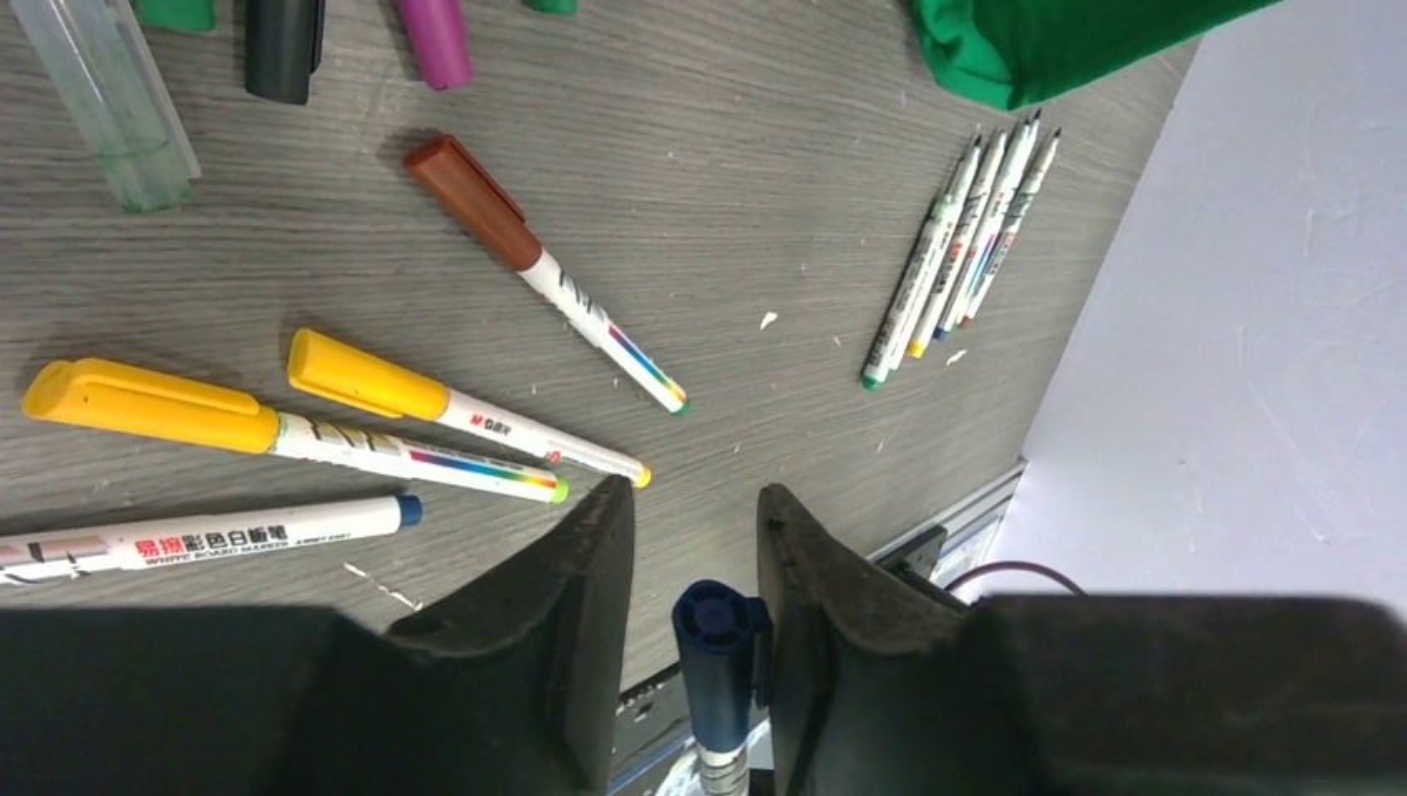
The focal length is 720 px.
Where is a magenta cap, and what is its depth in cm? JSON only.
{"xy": [427, 37], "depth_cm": 15.1}
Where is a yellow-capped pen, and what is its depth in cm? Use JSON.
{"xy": [95, 393], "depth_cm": 13.3}
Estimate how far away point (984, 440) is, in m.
0.628
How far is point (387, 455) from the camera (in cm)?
18.6
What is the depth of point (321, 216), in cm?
15.9
